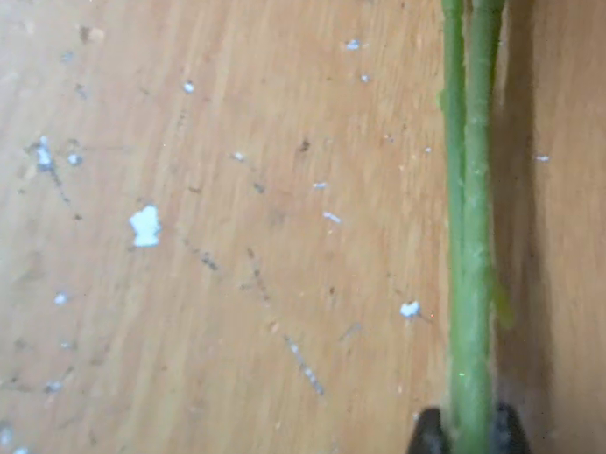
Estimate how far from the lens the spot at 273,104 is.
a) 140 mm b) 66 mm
a
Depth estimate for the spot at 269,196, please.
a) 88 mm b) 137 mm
b
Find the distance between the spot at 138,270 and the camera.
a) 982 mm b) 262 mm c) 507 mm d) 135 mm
d
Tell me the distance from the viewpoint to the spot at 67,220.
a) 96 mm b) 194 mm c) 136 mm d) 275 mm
c
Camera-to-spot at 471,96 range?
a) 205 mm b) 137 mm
b
